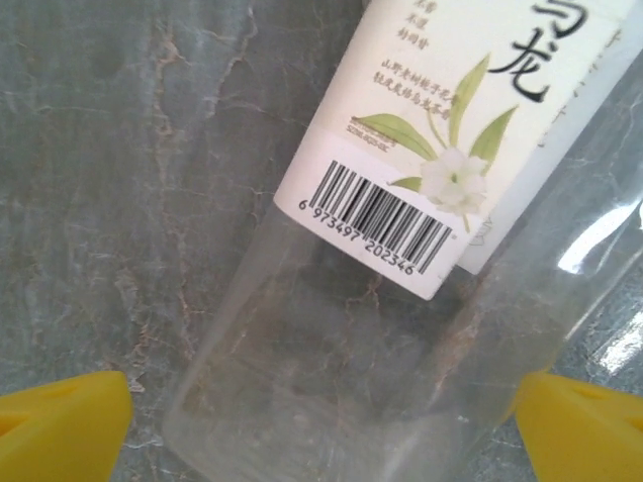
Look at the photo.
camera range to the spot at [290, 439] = 15.0 centimeters
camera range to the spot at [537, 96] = 6.4 centimeters
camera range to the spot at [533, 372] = 12.6 centimeters
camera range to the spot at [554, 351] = 12.4 centimeters
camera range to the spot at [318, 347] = 13.8 centimeters
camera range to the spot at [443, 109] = 6.7 centimeters
